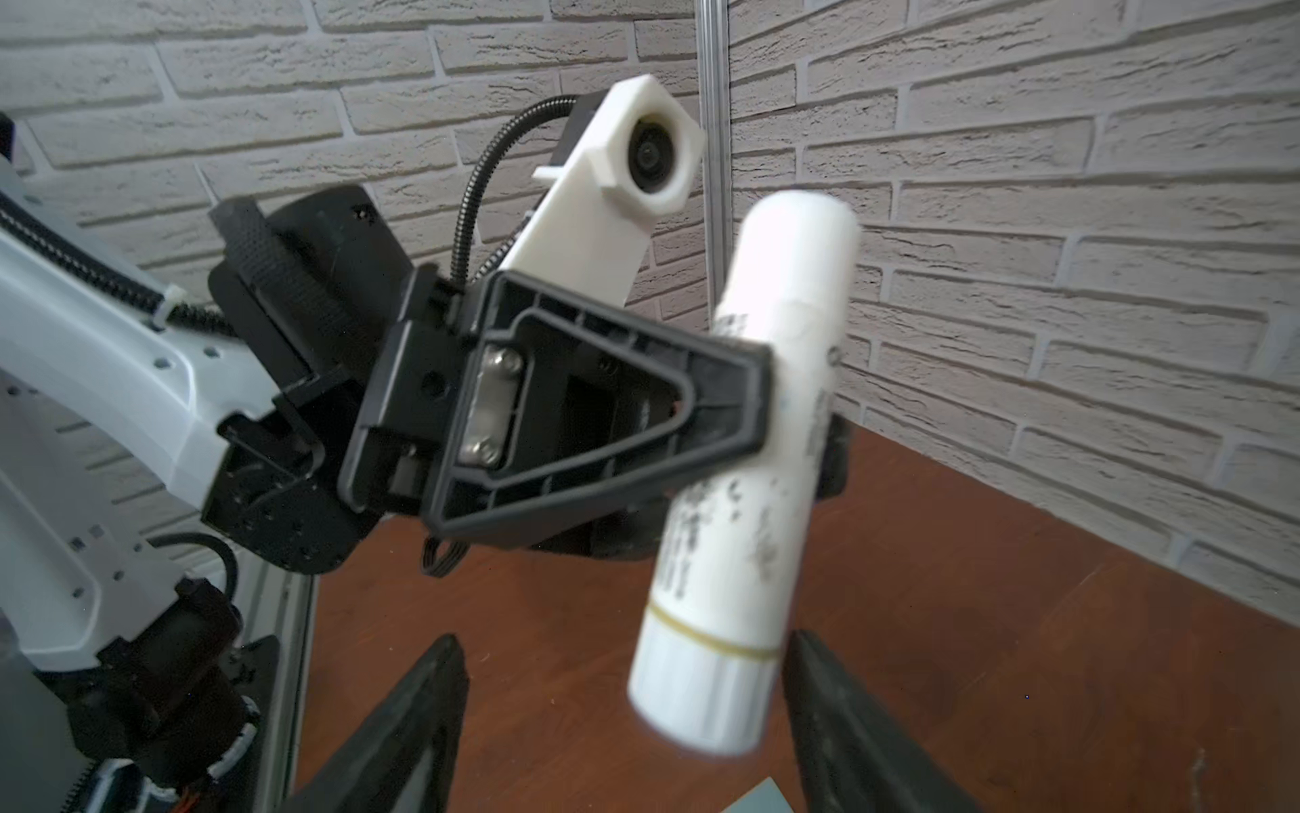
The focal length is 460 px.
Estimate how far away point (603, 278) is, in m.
0.163
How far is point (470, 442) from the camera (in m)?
0.109
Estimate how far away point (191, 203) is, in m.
0.484
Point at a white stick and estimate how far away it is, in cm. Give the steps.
Pixel: (746, 494)
Endpoints: (687, 746), (812, 192)
Size in pixels = √((812 − 687)² + (746 − 192)²) = 568 px
Actual size ≈ 8.9 cm
Distance from the camera = focal length × actual size ÷ size in pixels = 460 × 8.9 ÷ 568 = 7.2 cm
